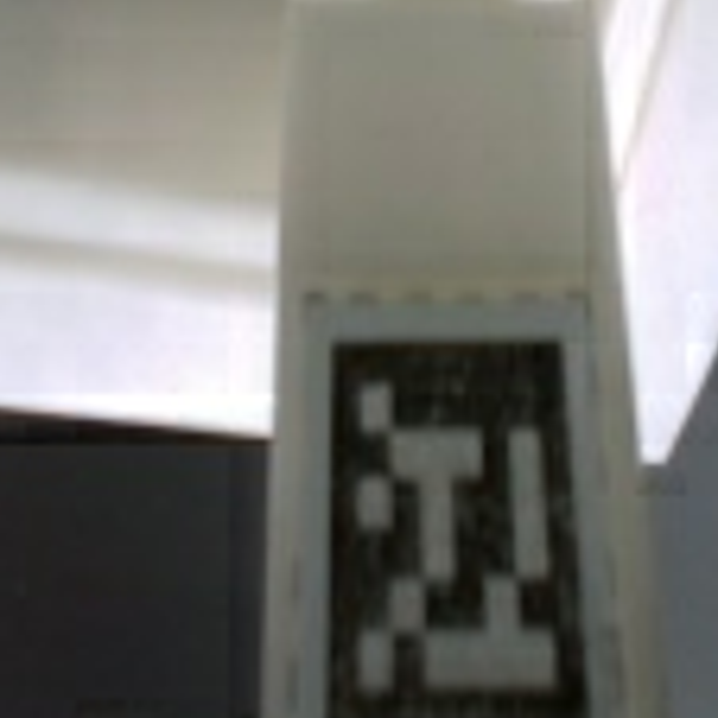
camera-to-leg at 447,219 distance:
8 cm
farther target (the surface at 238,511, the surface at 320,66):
The surface at 238,511
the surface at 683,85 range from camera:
11 cm
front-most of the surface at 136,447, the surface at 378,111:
The surface at 378,111
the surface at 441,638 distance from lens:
7 cm
